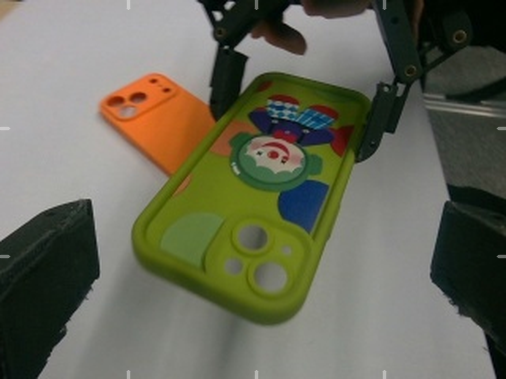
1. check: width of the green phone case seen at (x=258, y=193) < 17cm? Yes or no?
yes
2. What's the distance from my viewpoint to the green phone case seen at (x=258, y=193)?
It's about 15.7cm away.
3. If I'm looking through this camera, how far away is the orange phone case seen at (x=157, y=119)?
Somewhere near 30.3cm.
